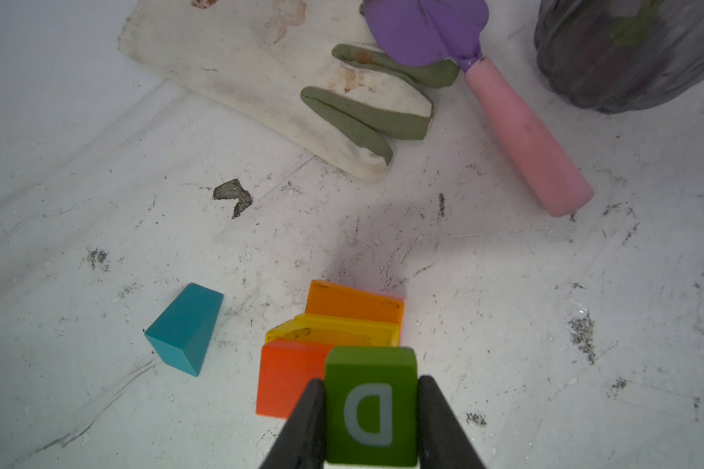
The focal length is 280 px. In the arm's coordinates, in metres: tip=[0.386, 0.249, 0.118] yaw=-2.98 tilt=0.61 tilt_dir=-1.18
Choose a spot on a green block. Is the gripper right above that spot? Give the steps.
Green block: pixel (371, 375)
Going straight down, the gripper lands at: (365, 391)
Error right in the image ≈ 0.004 m
Error up in the image ≈ 0.010 m
Image right, in the arm's axes = (cos(yaw), sin(yaw)) = (cos(-2.98), sin(-2.98)) = (-0.987, -0.161)
Image up, in the arm's axes = (-sin(yaw), cos(yaw)) = (0.161, -0.987)
Move = error right * image right + error up * image up = 0.004 * (-0.987, -0.161) + 0.010 * (0.161, -0.987) = (-0.002, -0.011) m
Goal = tip + move = (0.386, 0.249) + (-0.002, -0.011) = (0.384, 0.238) m
Length of the move = sqrt((-0.002)^2 + (-0.011)^2) = 0.011 m
Lined up (within 0.02 m)? 0.011 < 0.02, so yes
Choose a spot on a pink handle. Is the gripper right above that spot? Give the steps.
Pink handle: pixel (563, 191)
Going straight down, the gripper lands at: (365, 391)
Error right in the image ≈ 0.104 m
Error up in the image ≈ 0.079 m
Image right, in the arm's axes = (cos(yaw), sin(yaw)) = (cos(-2.98), sin(-2.98)) = (-0.987, -0.161)
Image up, in the arm's axes = (-sin(yaw), cos(yaw)) = (0.161, -0.987)
Move = error right * image right + error up * image up = 0.104 * (-0.987, -0.161) + 0.079 * (0.161, -0.987) = (-0.090, -0.095) m
Goal = tip + move = (0.386, 0.249) + (-0.090, -0.095) = (0.296, 0.154) m
Length of the move = sqrt((-0.090)^2 + (-0.095)^2) = 0.131 m
Lined up (within 0.02 m)? 0.131 >= 0.02, so no
